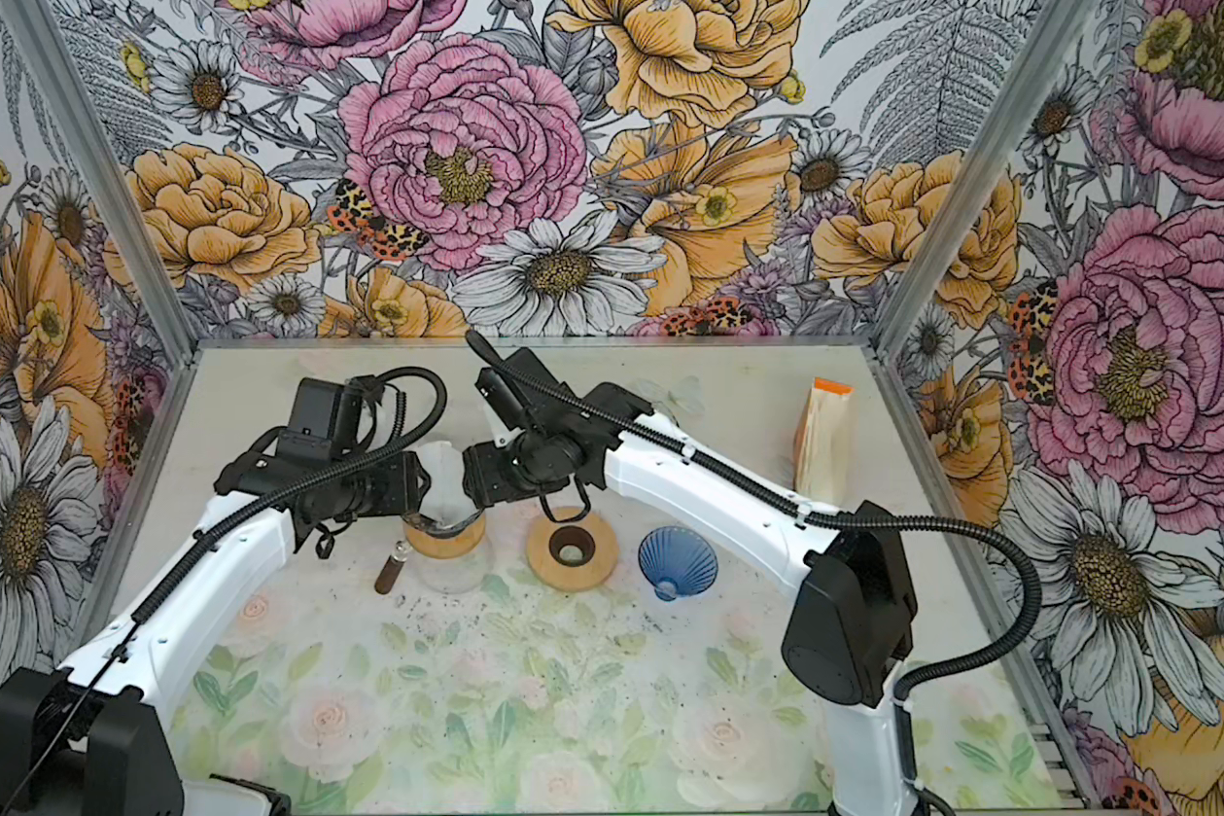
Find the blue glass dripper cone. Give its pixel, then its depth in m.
(673, 573), 0.950 m
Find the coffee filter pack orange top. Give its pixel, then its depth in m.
(819, 451), 1.003 m
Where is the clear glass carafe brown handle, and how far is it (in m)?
(442, 566), 0.966 m
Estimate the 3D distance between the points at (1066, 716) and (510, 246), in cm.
94.6
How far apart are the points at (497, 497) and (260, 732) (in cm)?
39.6
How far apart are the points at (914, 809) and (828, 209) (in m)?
0.793
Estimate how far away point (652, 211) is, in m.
1.090
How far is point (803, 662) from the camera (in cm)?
54.5
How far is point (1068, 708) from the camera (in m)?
0.894
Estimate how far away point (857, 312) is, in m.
1.250
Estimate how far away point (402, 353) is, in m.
1.257
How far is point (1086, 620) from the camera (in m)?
0.862
